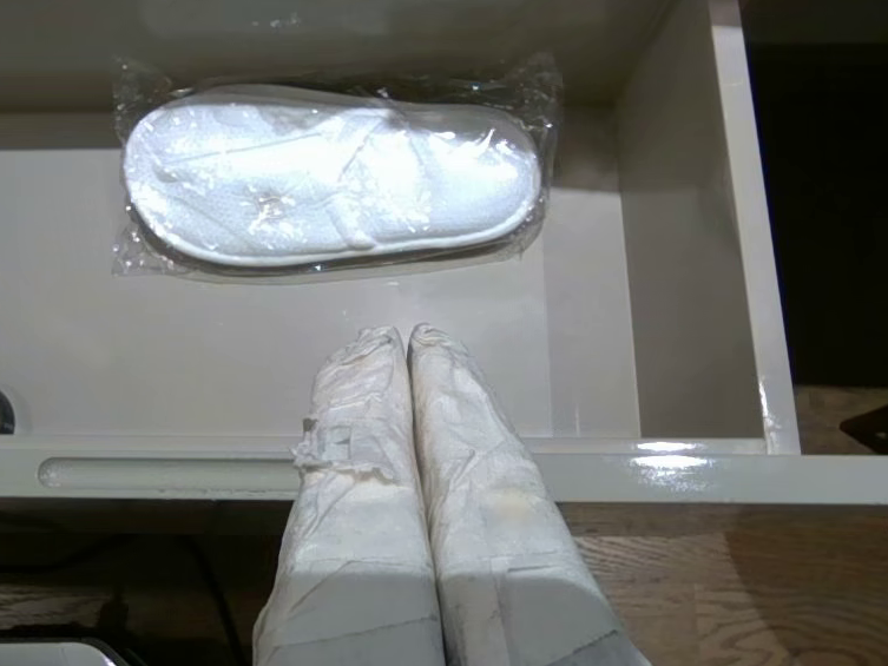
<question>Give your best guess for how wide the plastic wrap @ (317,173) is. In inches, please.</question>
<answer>5.3 in.</answer>
